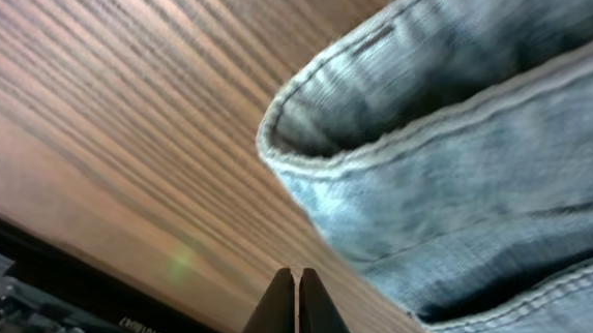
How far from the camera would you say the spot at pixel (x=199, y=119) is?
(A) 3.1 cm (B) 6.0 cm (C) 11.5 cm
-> (C) 11.5 cm
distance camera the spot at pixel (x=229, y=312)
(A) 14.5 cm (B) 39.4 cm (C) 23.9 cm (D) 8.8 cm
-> (C) 23.9 cm
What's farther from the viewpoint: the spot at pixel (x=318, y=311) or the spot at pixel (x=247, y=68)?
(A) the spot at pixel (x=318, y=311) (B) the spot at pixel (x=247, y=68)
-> (B) the spot at pixel (x=247, y=68)
